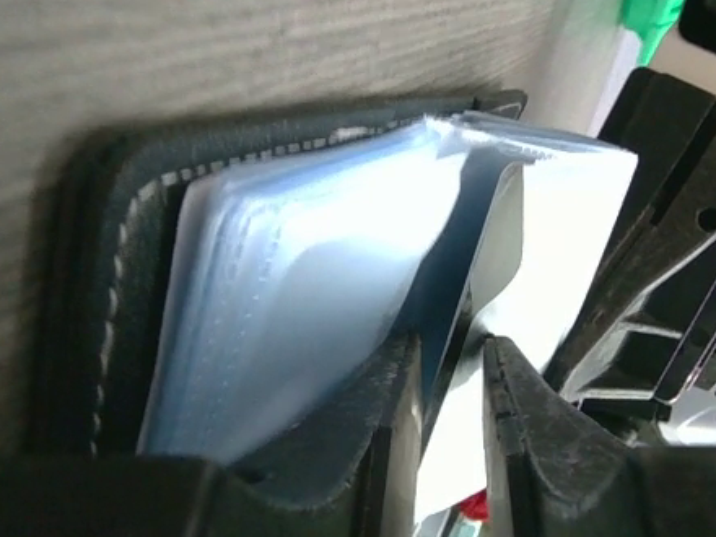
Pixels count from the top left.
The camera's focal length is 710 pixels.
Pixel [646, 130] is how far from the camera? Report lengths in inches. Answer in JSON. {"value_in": 8.5}
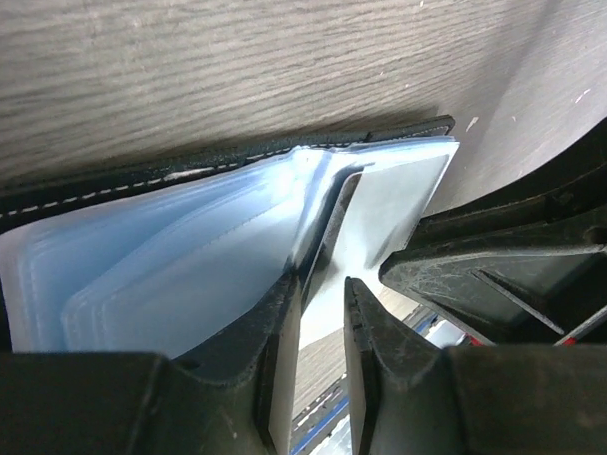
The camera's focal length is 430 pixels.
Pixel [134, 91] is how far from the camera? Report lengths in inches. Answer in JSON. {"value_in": 2.9}
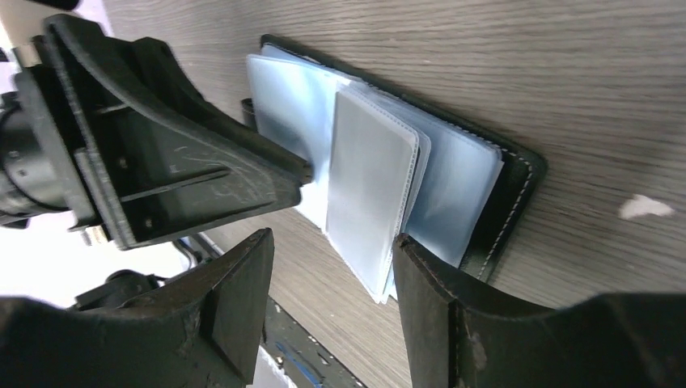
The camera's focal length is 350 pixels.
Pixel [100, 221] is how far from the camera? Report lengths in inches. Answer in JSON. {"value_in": 6.3}
